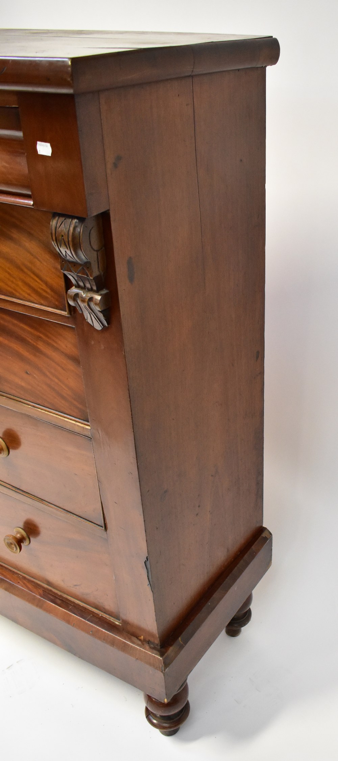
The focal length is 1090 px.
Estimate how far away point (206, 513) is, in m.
2.12
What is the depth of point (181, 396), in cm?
192.8
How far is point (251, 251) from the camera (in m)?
2.05
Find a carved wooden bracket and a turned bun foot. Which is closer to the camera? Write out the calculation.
Carved wooden bracket: pixel (83, 264), depth ≈ 168.6 cm
Turned bun foot: pixel (168, 712), depth ≈ 209.8 cm
Compare the depths: 168.6 < 209.8
Answer: carved wooden bracket
